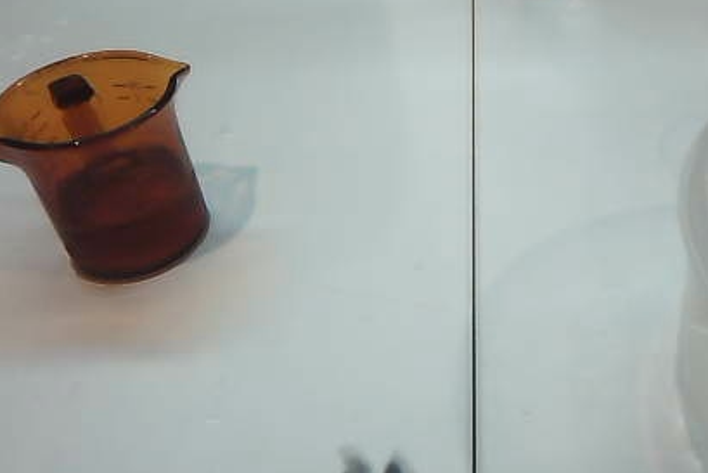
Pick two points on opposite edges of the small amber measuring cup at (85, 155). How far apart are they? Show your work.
Real span ≈ 8.0 cm
Edges: (72, 57), (104, 283)
Span in the image = √((104 - 72)² + (283 - 57)²) = 228 px
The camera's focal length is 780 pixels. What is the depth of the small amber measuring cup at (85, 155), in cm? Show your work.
Depth = focal length × real span / span in the image = 780 × 8.0 / 228 = 27.4 cm
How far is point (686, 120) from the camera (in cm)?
33.3
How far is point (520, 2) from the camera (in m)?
0.424
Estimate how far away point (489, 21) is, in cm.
41.0
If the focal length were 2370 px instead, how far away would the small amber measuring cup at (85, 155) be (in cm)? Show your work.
Depth = focal length × real span / span in the image = 2370 × 8.0 / 228 = 83.2 cm
